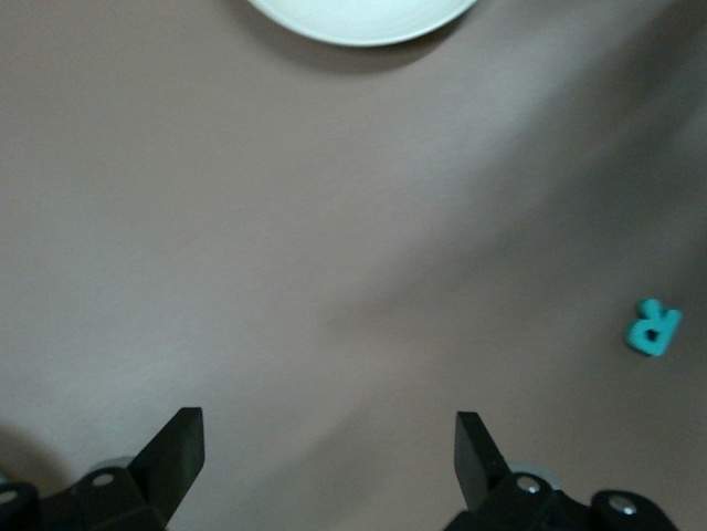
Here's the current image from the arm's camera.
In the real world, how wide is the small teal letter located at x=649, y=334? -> 2.5 centimeters.
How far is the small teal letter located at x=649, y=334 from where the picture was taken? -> 29.2 centimeters.
